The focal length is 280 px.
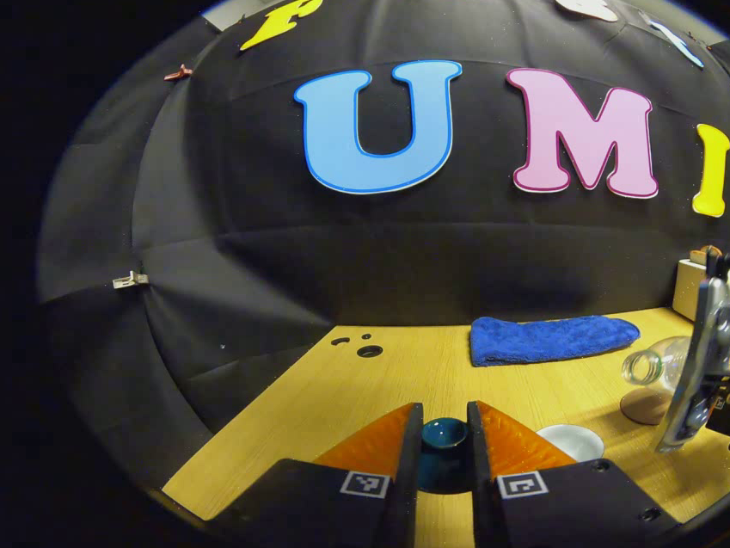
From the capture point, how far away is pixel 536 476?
5.0cm

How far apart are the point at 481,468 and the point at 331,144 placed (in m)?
0.56

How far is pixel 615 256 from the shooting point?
42.3cm

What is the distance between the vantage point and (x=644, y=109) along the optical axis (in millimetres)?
252

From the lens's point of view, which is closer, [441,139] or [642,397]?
[642,397]

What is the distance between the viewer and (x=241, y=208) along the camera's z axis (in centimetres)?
60.7

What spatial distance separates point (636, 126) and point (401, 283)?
68.3cm

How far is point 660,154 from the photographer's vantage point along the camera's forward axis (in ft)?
0.93

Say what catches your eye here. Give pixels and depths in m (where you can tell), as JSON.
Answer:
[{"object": "bottle", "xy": [653, 364]}, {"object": "wooden table", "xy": [404, 377], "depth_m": 0.447}, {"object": "teacup lid", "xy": [444, 435], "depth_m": 0.108}]

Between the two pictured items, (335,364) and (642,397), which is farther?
(335,364)

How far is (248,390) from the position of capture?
1.826 ft

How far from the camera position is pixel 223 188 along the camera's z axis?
600mm

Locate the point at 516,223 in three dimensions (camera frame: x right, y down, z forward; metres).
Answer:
(0.284, -0.115, 0.471)

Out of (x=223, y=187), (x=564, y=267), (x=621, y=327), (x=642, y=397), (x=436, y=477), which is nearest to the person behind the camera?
(x=436, y=477)

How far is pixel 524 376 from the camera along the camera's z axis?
14.76 inches

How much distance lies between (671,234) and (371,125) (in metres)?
0.74

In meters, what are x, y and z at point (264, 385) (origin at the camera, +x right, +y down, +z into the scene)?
(-0.252, 0.281, 0.571)

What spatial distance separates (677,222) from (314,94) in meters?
0.90
